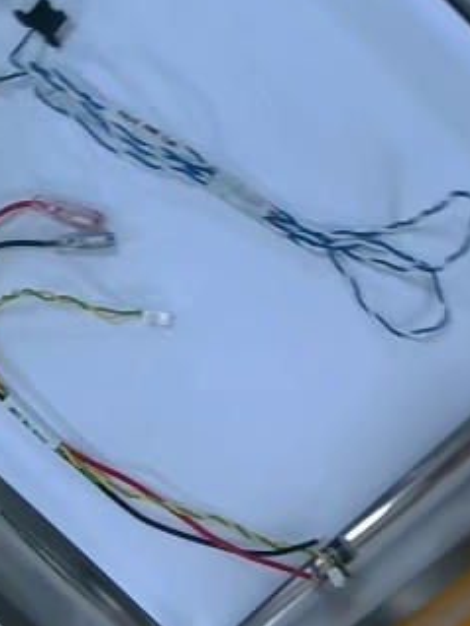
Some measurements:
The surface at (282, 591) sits 263 millimetres from the camera.
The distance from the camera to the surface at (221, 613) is 271 millimetres.
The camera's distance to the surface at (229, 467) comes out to 258 millimetres.
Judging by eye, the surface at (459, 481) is 236 millimetres from the camera.
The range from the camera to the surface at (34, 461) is 272 millimetres.
